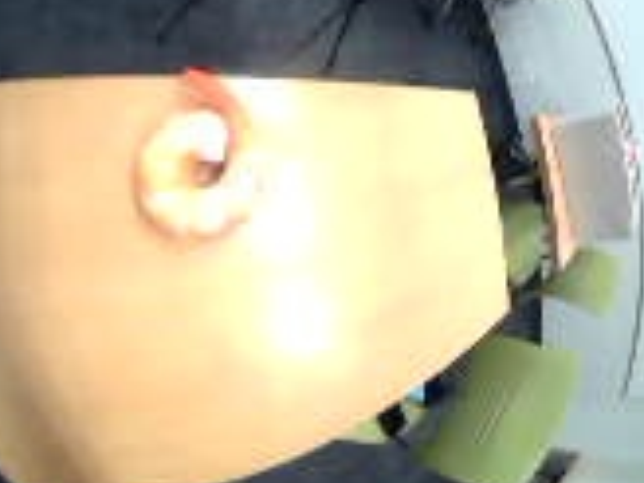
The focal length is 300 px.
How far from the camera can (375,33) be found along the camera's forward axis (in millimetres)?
1361

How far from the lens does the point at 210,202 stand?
0.24m

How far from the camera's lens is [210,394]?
28.5 cm

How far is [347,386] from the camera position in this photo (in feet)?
1.20

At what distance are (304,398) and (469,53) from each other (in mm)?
2462

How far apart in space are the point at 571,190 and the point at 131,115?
1117mm

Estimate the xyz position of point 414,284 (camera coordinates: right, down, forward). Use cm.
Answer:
(13.0, 6.5, 41.7)

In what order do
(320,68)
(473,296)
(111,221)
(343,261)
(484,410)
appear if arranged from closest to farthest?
(111,221) → (343,261) → (473,296) → (484,410) → (320,68)

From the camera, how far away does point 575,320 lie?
7.211ft

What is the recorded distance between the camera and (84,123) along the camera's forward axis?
20.6 centimetres

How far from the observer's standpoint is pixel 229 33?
3.125ft

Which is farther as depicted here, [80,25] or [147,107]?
[80,25]

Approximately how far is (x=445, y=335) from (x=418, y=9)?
2062mm

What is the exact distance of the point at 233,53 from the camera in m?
0.97

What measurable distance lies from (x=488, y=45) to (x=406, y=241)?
2.65 metres

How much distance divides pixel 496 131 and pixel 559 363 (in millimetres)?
1833

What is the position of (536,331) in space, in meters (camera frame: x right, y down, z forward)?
(2.039, 0.977, 2.479)

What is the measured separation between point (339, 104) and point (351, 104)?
19mm

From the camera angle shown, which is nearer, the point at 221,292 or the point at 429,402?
the point at 221,292

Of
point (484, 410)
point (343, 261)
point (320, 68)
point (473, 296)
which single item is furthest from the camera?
point (320, 68)

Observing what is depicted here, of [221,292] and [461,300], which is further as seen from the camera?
[461,300]

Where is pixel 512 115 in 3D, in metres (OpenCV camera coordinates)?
(1.647, -1.001, 2.091)

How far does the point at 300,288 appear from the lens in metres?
0.33
